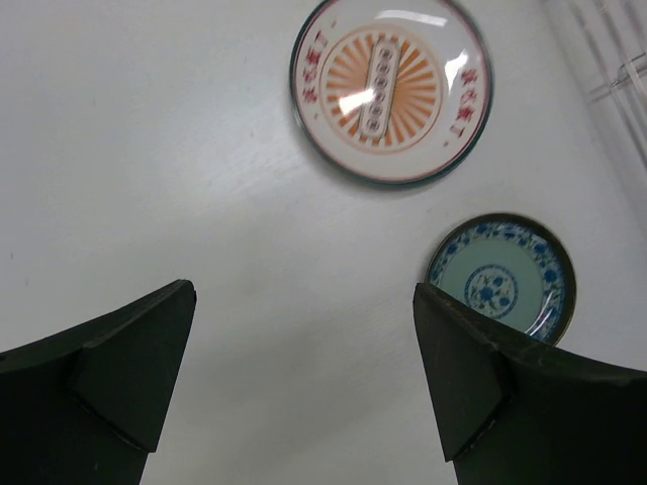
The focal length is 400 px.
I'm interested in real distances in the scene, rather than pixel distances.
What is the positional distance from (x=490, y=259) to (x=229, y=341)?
0.848ft

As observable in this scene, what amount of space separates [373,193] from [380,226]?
0.032m

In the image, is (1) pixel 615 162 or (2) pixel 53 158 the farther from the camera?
(1) pixel 615 162

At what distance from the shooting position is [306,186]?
0.365m

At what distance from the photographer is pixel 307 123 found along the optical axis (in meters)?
0.338

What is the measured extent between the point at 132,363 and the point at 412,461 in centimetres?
36.4

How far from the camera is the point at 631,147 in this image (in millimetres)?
389

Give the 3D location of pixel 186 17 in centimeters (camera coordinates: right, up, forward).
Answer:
(-11.5, 20.3, 35.0)

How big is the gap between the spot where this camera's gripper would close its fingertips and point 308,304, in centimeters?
22.4

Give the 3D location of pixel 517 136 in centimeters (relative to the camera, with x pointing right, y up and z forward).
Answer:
(19.4, 10.5, 38.0)

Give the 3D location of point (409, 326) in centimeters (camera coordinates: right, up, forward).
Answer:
(9.0, -7.7, 37.9)

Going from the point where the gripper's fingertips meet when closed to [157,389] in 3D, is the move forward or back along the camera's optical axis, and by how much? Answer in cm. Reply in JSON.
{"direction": "back", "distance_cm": 3.0}

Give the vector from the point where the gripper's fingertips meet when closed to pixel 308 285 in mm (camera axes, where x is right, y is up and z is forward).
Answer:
(-1, -20, 220)

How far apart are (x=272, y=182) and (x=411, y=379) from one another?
9.04 inches

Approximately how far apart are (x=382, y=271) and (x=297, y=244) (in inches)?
3.31

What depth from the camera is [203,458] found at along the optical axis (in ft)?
1.211

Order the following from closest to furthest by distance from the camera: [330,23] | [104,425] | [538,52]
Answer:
[104,425] → [330,23] → [538,52]

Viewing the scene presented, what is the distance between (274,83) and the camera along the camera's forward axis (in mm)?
358

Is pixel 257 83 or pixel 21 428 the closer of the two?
pixel 21 428

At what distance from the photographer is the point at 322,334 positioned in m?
0.373

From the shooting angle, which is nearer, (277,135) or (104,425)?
(104,425)

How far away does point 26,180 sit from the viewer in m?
0.345

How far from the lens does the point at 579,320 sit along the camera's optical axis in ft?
1.291

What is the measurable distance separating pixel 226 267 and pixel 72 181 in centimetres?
15.5

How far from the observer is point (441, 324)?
0.378ft

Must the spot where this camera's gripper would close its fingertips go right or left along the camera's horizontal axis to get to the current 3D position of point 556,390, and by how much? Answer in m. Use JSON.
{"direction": "right", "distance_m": 0.042}

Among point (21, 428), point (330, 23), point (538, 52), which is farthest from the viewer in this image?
point (538, 52)
